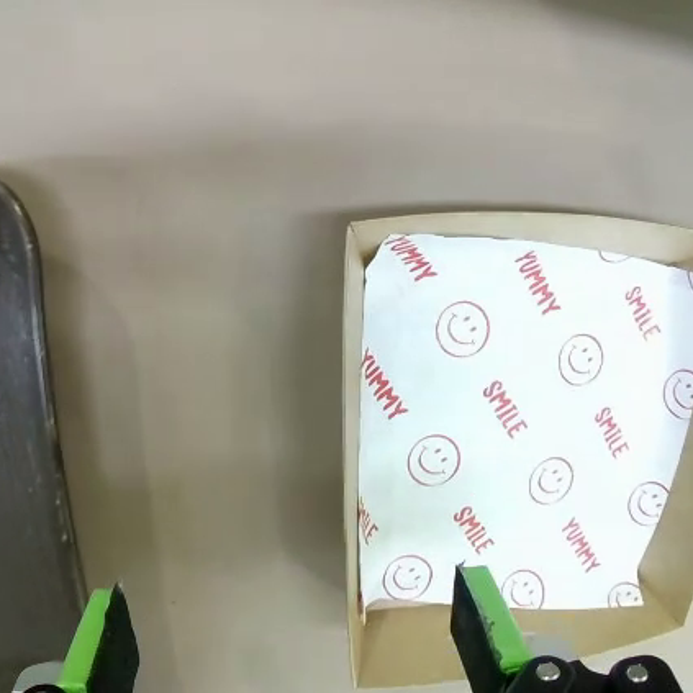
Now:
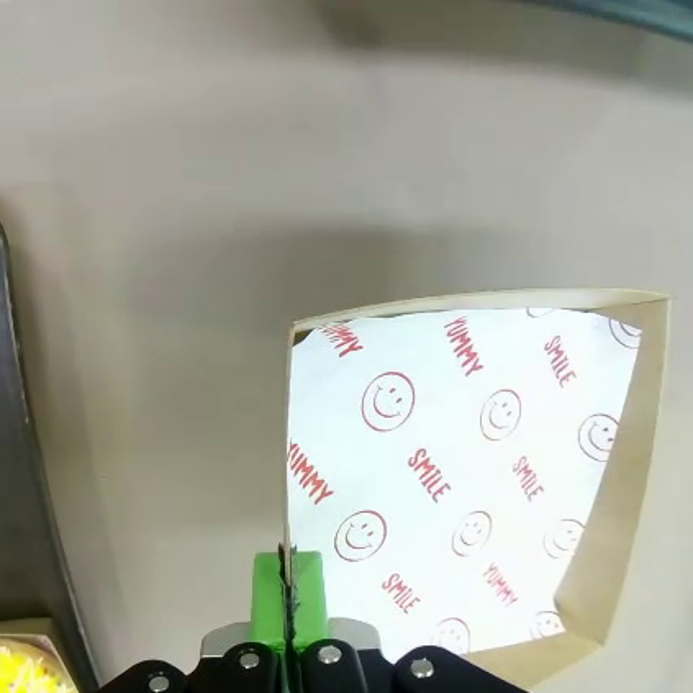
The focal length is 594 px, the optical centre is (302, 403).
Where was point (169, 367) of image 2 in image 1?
[286, 454]
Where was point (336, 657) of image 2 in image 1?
on the gripper
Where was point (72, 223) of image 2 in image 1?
[144, 224]
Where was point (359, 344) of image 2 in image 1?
moved
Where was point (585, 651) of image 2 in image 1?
moved
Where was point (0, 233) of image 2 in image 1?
[28, 232]
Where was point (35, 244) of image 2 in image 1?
[82, 254]
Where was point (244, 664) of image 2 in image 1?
on the gripper
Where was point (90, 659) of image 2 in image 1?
out of view
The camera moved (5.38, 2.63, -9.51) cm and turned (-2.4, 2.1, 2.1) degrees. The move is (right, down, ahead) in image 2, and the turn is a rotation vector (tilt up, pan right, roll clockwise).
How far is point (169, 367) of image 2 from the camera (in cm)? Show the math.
Same point in image 1: (286, 454)
Lens distortion: small
Without the rotation = (286, 454) rotated by (2.4, -2.1, -2.1) degrees = (266, 430)
Disparity in x = 266 - 169 = 97 px
Pixels from centre = 266 - 302 = -36 px
Depth = (focal length · move right - pixels from centre · move ahead) / disparity = (594 · 5.38 - (-36) · (-9.51)) / 97 = (3195.72 - 342.36) / 97 = 2853.36 / 97 = 29.4 cm
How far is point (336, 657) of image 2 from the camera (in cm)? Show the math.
Same point in image 1: it moves with the camera, so can't triangulate
Depth by eye ≈ 9.9 cm
